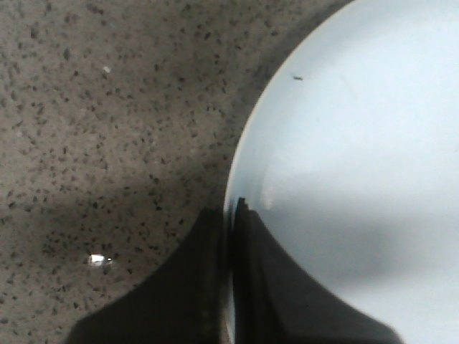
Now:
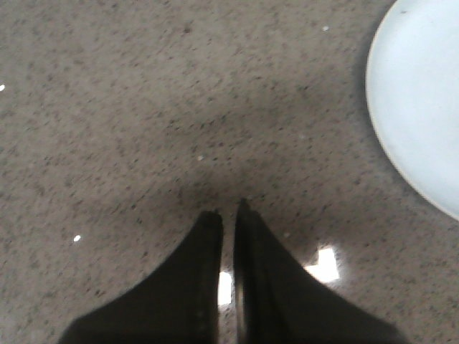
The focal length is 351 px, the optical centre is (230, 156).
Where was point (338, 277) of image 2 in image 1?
out of view
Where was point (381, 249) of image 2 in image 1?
out of view
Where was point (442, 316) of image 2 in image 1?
out of view
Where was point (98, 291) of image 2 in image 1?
out of view
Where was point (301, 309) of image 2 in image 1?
on the gripper
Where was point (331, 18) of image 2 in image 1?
out of view
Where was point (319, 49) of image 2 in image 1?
out of view
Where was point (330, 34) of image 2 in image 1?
out of view
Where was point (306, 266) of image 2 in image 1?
out of view
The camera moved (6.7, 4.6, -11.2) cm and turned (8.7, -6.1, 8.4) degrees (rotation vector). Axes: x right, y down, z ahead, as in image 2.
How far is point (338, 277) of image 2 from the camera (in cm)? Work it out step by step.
Match in image 1: out of view, so can't triangulate
Depth by eye ≈ 22.2 cm
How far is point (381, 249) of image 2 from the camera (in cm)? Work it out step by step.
Match in image 1: out of view, so can't triangulate
Depth by eye ≈ 22.3 cm
